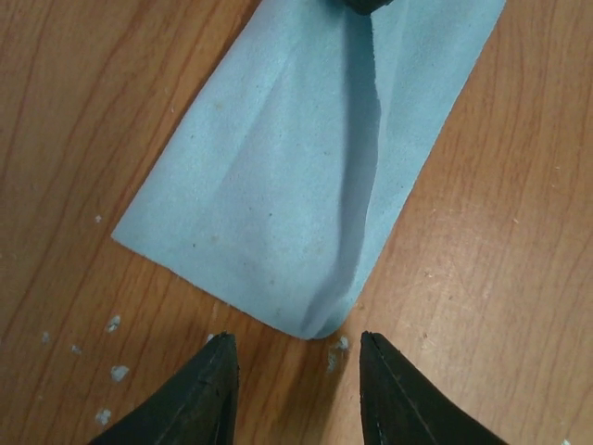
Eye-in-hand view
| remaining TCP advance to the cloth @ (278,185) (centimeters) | 3 |
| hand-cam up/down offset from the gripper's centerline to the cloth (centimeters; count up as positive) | 4 |
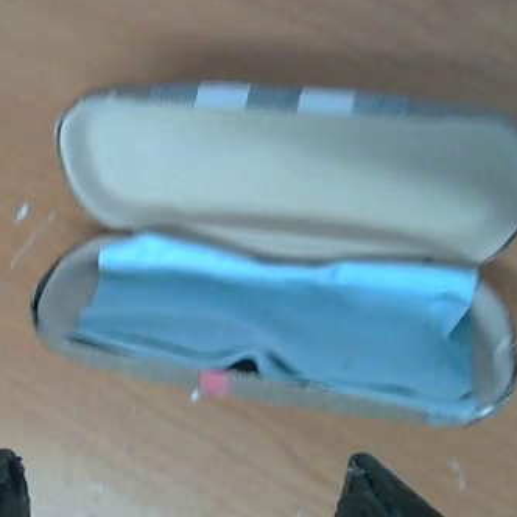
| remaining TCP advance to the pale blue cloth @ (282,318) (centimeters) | 12 |
